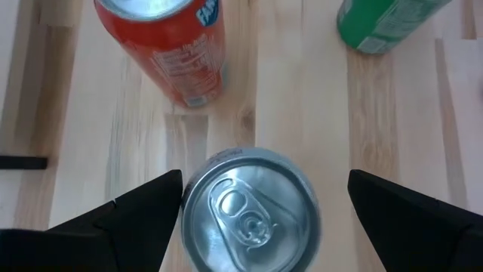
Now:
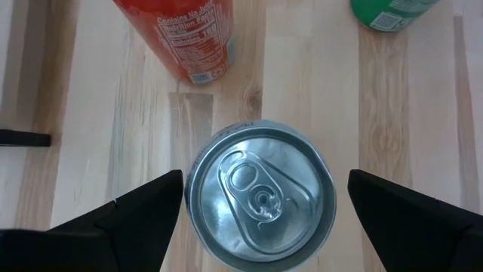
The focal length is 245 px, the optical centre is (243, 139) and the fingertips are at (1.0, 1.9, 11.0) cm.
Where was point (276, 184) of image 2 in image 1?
[265, 210]
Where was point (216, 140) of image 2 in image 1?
[208, 167]
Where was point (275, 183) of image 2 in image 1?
[264, 209]
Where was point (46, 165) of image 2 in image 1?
[42, 186]
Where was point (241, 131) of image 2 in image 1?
[231, 159]
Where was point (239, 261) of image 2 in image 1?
out of view
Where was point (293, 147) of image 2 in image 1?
[282, 173]
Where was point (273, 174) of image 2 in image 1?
[262, 201]
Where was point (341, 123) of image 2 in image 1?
[332, 142]
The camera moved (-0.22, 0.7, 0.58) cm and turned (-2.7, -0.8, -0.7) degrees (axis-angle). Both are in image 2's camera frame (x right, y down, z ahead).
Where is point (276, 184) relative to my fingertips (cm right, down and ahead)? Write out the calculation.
Match in image 1: (265, 210)
Lens distortion: small
With the camera's turn undone = (265, 210) rotated by (2.7, 0.8, 0.7) degrees = (267, 198)
Shift in y = 198 - 184 = 14 px
Pixels from centre = 198 - 139 = 59 px
Depth = (focal length × move down - pixels from centre × move ahead) / shift = (245 × 0.7 - 59 × 0.58) / 14 = (171.5 - 34.22) / 14 = 137.28 / 14 = 9.8 cm
Right of the camera = (x - centre x) × depth / focal length = (276 - 243) × 9.8 / 245 = 1.3 cm
Down from the camera = (y - centre y) × depth / focal length = (184 - 139) × 9.8 / 245 = 1.8 cm
From the fingertips = (right, down, depth) - fingertips = (1.3, 1.8, 9.8) - (1.0, 1.9, 11.0) = (0.3, -0.1, -1.2) cm
Would the fingertips close on that exact spot? yes
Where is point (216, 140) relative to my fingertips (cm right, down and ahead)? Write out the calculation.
Match in image 1: (208, 167)
Lens distortion: small
With the camera's turn undone = (208, 167) rotated by (2.7, 0.8, 0.7) degrees = (211, 155)
Shift in y = 155 - 140 = 15 px
Pixels from centre = 155 - 139 = 16 px
Depth = (focal length × move down - pixels from centre × move ahead) / shift = (245 × 0.7 - 16 × 0.58) / 15 = (171.5 - 9.28) / 15 = 162.22 / 15 = 10.8 cm
Right of the camera = (x - centre x) × depth / focal length = (216 - 243) × 10.8 / 245 = -1.2 cm
Down from the camera = (y - centre y) × depth / focal length = (140 - 139) × 10.8 / 245 = 0.0 cm
From the fingertips = (right, down, depth) - fingertips = (-1.2, 0.0, 10.8) - (1.0, 1.9, 11.0) = (-2.2, -1.9, -0.2) cm
Would the fingertips close on that exact spot? maybe
